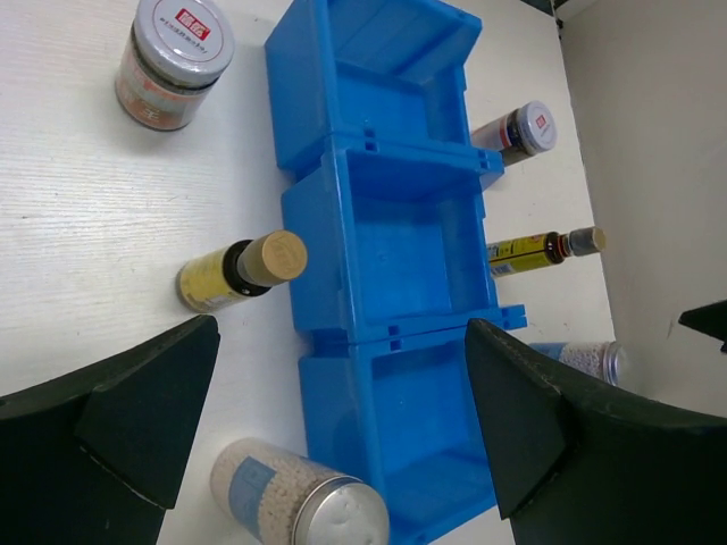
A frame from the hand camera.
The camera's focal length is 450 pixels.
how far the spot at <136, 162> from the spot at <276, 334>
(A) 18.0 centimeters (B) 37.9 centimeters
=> (A)
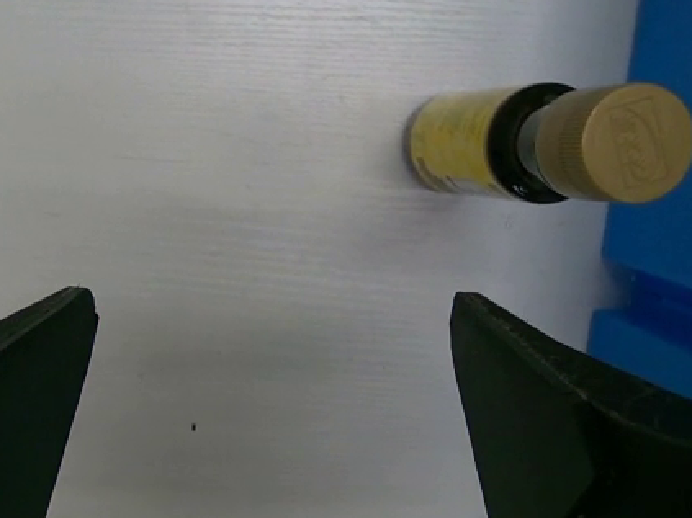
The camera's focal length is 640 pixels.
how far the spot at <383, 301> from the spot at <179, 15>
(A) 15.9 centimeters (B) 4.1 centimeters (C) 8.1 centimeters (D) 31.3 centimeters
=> (A)
